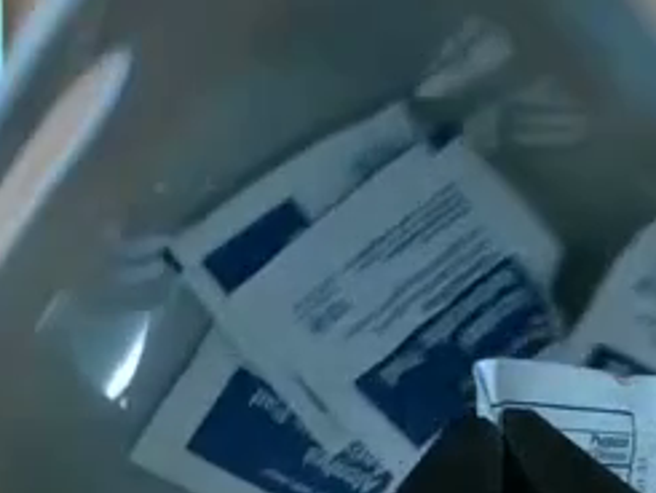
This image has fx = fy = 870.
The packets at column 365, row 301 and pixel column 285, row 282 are 1.4 centimeters apart.
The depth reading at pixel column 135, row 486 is 16.6 centimeters.
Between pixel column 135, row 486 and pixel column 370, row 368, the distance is 5.1 centimeters.
